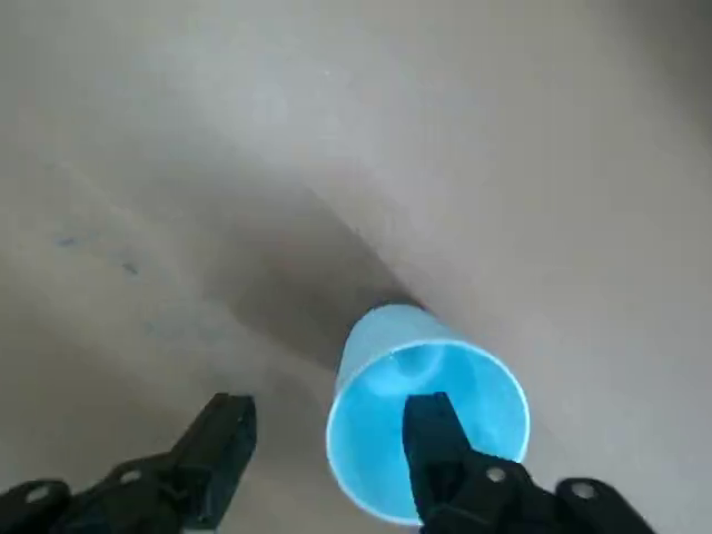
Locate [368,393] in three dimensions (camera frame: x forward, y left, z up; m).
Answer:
(0.231, -0.005, -0.065)

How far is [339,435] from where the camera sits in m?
0.170

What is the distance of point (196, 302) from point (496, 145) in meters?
0.178

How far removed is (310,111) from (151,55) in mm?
80

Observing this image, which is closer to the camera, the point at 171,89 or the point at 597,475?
the point at 171,89

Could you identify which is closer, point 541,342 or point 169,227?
point 169,227

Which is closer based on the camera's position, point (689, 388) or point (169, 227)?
point (169, 227)

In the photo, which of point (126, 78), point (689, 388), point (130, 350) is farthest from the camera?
point (689, 388)

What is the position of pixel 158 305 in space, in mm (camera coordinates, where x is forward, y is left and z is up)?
(226, 106, -18)

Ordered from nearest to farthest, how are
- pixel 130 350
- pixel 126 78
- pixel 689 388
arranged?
pixel 126 78
pixel 130 350
pixel 689 388

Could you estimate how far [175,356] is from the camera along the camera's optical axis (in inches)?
9.10

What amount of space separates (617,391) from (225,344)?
0.232 m

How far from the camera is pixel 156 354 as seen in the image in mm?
230

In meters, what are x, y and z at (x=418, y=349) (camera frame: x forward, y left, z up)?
(0.236, -0.033, -0.043)

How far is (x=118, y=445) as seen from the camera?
0.237m

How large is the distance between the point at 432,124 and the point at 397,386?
0.464 feet

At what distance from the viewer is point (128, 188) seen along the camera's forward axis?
214mm

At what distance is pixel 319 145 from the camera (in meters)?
0.218

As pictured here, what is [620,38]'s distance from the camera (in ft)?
0.723

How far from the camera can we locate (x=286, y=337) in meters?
0.235

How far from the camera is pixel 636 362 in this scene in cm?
25.5

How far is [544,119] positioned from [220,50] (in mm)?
167

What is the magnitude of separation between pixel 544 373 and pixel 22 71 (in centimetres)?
31.2
